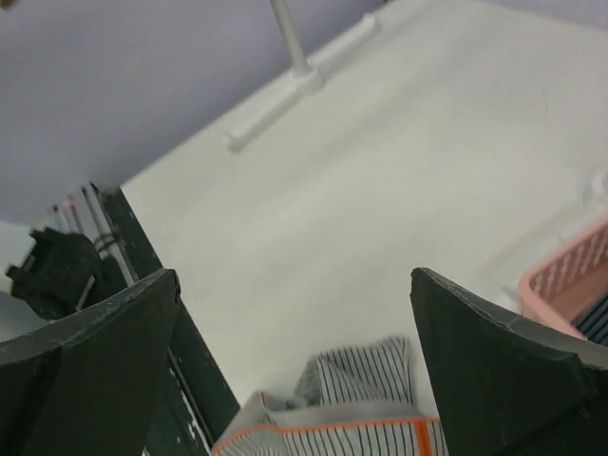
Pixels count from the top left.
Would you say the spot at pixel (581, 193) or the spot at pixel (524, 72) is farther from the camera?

The spot at pixel (524, 72).

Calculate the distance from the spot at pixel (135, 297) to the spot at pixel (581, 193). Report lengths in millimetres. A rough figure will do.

494 mm.

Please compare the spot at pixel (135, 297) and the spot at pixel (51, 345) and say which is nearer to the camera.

The spot at pixel (51, 345).

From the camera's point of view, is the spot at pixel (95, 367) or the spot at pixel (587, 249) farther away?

The spot at pixel (587, 249).

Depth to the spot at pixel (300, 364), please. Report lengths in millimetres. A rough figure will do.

432 mm.

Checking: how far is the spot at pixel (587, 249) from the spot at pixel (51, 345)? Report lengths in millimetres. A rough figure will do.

398 mm.

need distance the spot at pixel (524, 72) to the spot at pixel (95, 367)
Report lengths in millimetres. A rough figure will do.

666 mm.

